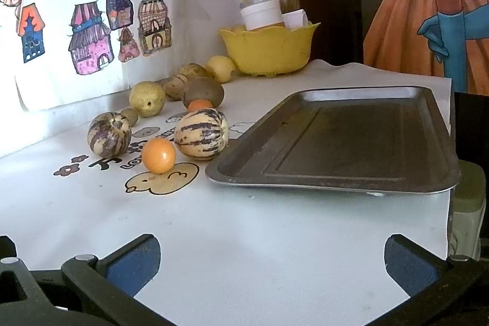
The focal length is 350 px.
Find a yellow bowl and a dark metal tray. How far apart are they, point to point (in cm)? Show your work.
Yellow bowl: pixel (268, 48), depth ≈ 64.2 cm
Dark metal tray: pixel (338, 141), depth ≈ 35.7 cm
Difference across the image ≈ 20.3 cm
Depth difference = 64.2 − 35.7 = 28.5 cm
Total distance = √(difference across the image² + depth difference²) = √(20.3² + 28.5²) = 35.0 cm
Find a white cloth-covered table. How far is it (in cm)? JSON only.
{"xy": [250, 243], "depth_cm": 21.3}
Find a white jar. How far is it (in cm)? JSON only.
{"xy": [261, 13], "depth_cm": 65.2}
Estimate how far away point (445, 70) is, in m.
0.845
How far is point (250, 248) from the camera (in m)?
0.208
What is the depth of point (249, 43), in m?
0.642
